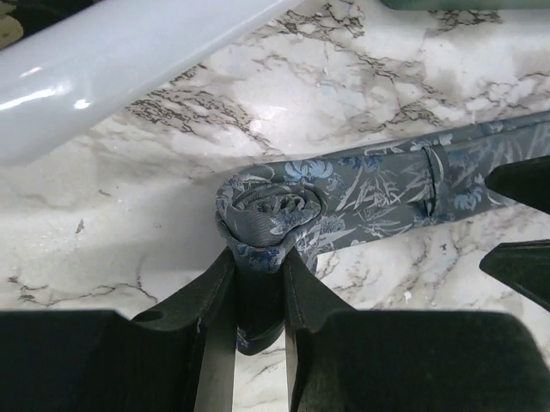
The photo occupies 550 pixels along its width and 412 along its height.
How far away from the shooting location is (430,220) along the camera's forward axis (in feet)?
0.751

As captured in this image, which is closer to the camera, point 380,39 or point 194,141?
point 194,141

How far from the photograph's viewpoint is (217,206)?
14.0 cm

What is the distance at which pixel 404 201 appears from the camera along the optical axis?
8.42 inches

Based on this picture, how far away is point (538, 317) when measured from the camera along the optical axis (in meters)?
0.321

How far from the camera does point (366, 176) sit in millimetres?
203

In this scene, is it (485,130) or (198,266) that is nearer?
(198,266)

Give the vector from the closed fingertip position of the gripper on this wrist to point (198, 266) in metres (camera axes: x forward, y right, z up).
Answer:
(0.034, -0.037, -0.012)

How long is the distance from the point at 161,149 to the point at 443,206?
7.15 inches

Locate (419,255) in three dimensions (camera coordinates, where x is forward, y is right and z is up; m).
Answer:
(0.246, 0.104, -0.033)

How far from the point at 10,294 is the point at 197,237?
8.7cm

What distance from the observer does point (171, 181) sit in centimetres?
17.1

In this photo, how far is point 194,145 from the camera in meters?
0.173

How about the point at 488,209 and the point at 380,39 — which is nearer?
the point at 380,39

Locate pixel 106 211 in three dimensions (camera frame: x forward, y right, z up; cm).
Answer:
(16.2, -8.2, -0.1)

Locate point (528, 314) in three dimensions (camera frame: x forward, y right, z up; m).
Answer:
(0.314, 0.236, -0.099)

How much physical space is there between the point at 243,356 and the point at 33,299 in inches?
4.54

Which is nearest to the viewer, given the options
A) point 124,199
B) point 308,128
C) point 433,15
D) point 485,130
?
point 124,199

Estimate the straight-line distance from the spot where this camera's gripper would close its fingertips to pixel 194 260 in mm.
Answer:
51

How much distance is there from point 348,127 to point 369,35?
2.20 inches

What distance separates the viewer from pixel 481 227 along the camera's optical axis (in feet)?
0.880

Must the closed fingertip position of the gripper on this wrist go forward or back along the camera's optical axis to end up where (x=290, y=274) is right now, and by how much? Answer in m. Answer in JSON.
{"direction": "back", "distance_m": 0.042}

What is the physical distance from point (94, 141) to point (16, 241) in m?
0.057

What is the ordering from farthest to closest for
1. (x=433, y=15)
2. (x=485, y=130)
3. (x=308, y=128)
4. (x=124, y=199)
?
(x=485, y=130), (x=433, y=15), (x=308, y=128), (x=124, y=199)

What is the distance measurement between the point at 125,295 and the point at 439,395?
171mm

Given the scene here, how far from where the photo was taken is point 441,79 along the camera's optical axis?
228mm

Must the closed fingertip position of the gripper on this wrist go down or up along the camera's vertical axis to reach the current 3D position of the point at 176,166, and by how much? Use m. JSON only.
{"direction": "up", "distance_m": 0.041}
